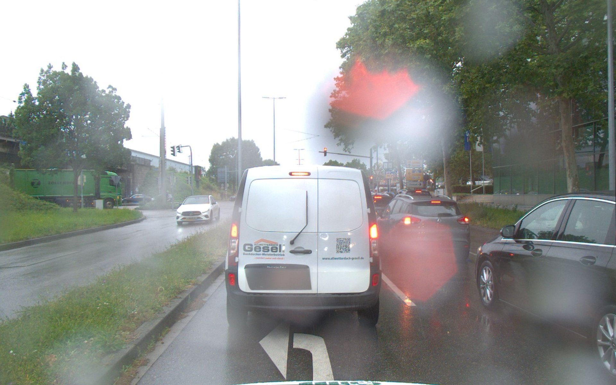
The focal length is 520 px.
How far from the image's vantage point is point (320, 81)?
215 inches

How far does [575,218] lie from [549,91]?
565 inches

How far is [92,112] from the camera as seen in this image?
30.0 metres

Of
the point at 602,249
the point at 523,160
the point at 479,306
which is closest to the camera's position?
the point at 602,249

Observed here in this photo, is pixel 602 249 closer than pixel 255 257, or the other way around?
pixel 602 249

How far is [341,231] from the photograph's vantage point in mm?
5486

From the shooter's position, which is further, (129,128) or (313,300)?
(129,128)

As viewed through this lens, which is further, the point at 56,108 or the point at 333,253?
the point at 56,108

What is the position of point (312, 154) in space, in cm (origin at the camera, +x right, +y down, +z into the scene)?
(-1, -35, 550)

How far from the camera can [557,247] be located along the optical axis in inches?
208

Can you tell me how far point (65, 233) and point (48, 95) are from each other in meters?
12.3

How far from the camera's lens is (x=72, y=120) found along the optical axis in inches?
1246

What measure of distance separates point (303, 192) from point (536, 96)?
606 inches

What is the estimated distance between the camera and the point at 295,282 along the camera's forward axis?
5.38 meters

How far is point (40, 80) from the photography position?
31.4 m

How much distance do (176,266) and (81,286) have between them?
1.43 m

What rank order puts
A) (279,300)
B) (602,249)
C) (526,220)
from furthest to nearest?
(526,220) > (279,300) > (602,249)

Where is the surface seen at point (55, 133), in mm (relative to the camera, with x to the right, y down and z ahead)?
(-14804, -3036, 29789)

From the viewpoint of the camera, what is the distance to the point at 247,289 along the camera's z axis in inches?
216

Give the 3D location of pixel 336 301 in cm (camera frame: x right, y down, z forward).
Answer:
(25, 110, 537)

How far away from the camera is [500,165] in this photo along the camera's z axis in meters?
48.4

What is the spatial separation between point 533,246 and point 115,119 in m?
29.7

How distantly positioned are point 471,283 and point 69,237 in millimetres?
16527
